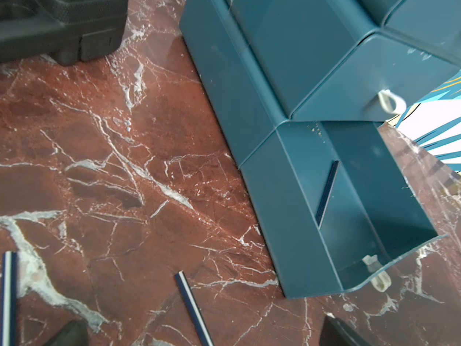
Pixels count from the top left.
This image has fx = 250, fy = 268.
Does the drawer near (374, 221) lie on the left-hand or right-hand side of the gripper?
right
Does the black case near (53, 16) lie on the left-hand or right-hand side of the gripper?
left
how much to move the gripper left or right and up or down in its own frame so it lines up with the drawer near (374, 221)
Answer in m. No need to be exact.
right: 0.22 metres / down: 0.09 metres
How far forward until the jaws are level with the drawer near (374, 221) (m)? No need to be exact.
0.20 metres
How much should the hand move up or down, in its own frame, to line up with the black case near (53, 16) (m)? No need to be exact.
up: 0.11 metres
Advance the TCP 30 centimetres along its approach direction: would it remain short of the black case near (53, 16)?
no
